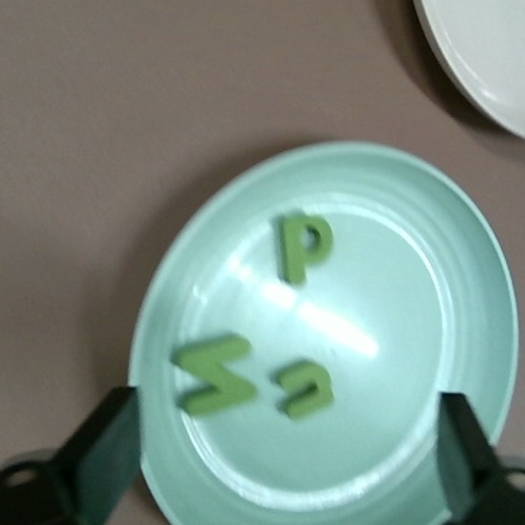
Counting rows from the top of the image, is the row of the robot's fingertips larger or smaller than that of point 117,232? larger
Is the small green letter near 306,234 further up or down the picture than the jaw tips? up
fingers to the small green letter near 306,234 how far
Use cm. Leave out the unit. 12.2
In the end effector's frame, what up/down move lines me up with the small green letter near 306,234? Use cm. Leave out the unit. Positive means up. 4.1
